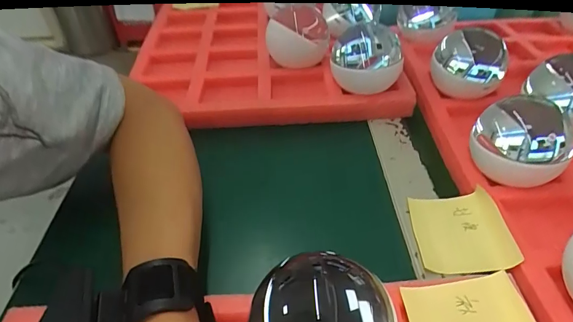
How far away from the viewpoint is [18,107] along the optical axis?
26.2 cm

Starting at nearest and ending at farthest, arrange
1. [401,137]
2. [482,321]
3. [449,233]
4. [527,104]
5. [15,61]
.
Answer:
[482,321] → [15,61] → [449,233] → [527,104] → [401,137]

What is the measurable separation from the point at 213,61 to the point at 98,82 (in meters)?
0.242

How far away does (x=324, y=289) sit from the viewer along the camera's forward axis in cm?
19.7

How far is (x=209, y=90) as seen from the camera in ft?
1.713

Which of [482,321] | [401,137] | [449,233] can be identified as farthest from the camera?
[401,137]

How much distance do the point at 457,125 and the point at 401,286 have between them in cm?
26.0

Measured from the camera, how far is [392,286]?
0.829ft

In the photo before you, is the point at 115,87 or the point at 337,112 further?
the point at 337,112

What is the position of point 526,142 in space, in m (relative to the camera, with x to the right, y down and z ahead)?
(0.175, -0.014, 0.286)

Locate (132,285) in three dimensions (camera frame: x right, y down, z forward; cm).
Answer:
(-8.6, 7.0, 22.0)

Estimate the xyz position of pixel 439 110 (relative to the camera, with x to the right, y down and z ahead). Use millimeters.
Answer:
(171, -56, 438)

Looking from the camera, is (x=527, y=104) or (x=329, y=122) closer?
(x=527, y=104)

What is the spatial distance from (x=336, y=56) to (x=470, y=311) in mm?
261

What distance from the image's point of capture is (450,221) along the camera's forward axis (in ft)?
1.060

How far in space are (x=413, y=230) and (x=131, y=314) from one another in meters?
0.215

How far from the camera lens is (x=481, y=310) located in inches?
9.52

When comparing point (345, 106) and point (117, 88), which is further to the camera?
point (345, 106)

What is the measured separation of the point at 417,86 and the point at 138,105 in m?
0.286

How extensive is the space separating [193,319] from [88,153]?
0.615 feet

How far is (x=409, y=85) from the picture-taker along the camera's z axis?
16.67 inches

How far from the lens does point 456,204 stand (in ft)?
1.095

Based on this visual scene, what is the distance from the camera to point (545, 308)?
0.248 m
